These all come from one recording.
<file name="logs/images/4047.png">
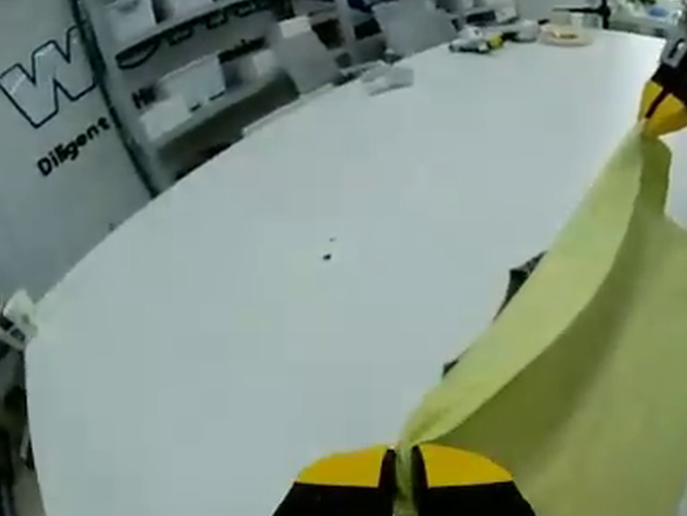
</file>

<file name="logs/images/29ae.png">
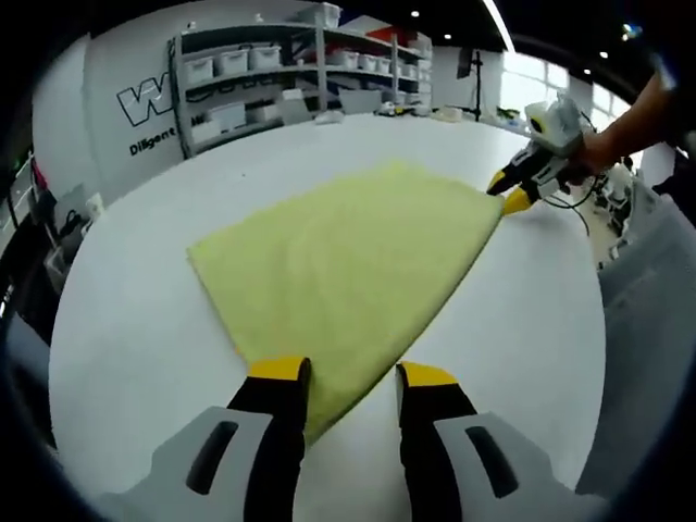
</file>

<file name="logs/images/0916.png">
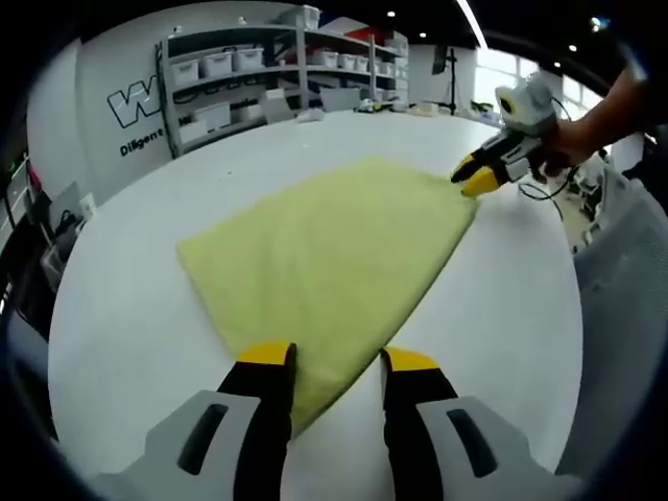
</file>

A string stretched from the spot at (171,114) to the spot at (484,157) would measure 255.2 centimeters.
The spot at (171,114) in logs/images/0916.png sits 143.3 centimeters from the camera.
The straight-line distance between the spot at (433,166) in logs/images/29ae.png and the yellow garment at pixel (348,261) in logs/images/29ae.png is 30.8 centimeters.
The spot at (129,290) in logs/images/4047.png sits 53.8 centimeters from the camera.
